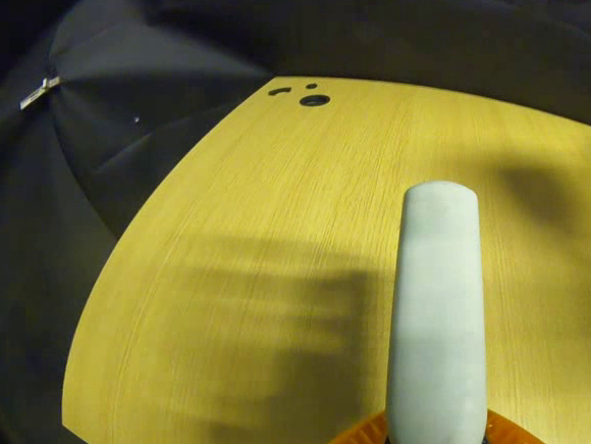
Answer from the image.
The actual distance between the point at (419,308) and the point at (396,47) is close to 21 inches.
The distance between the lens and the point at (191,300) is 11 inches.
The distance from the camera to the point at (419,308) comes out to 4 inches.
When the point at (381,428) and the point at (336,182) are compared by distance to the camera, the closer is the point at (381,428).
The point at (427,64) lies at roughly 19 inches from the camera.
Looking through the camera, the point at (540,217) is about 11 inches away.
